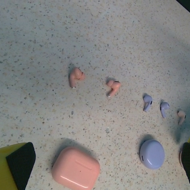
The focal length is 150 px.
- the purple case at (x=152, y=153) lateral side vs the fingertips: right
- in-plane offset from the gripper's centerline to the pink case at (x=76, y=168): left 3.9 centimetres / down 9.4 centimetres
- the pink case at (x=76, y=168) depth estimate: 18.8 centimetres
